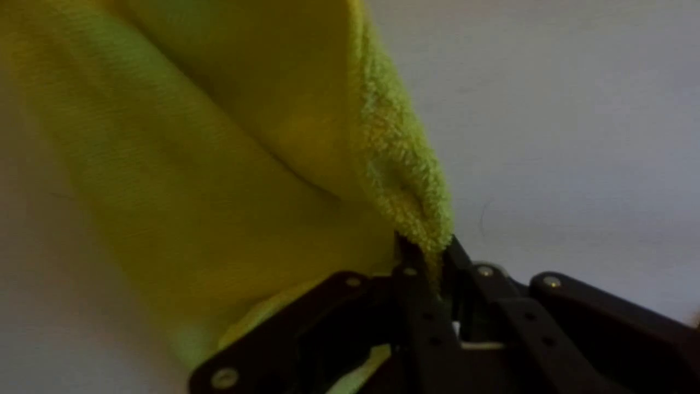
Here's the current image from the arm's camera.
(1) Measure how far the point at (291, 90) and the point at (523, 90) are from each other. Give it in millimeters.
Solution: ~134 millimeters
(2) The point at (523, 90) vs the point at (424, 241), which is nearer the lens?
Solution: the point at (424, 241)
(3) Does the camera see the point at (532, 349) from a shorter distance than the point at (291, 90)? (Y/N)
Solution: Y
